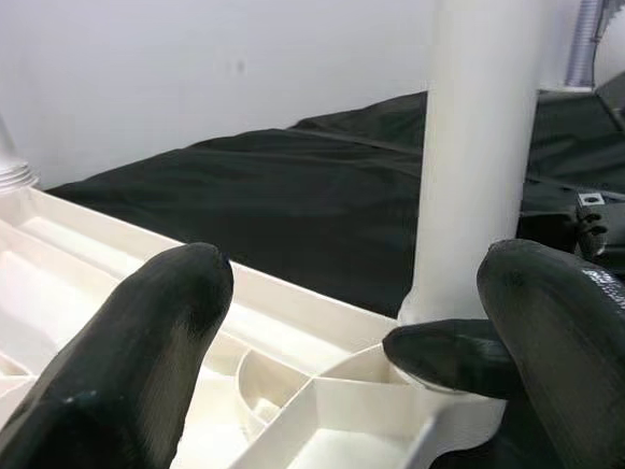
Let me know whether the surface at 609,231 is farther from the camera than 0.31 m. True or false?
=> false
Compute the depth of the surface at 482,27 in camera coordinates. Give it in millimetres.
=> approx. 121 mm
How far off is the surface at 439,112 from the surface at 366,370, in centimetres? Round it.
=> approx. 11 cm
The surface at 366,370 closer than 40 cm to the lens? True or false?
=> true
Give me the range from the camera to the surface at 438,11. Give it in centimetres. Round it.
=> approx. 13 cm
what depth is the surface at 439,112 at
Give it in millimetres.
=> approx. 138 mm
